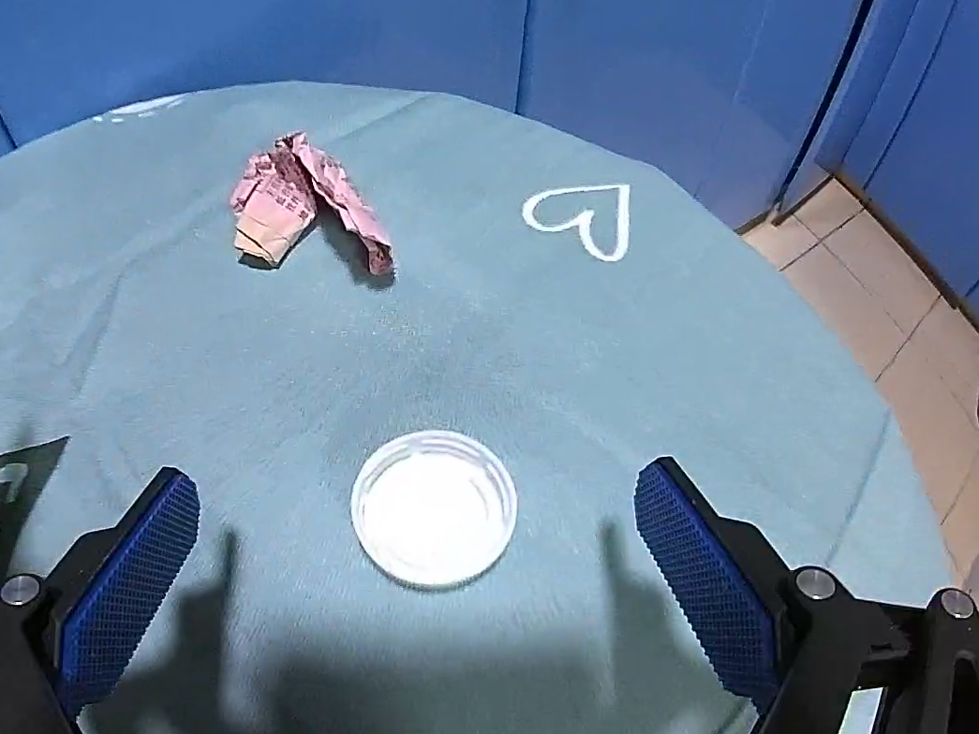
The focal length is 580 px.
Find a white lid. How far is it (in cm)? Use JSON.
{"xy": [435, 501], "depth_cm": 13.9}
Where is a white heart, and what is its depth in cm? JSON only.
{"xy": [581, 223], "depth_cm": 21.1}
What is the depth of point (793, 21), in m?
0.574
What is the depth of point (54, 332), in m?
0.182
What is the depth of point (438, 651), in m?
0.123
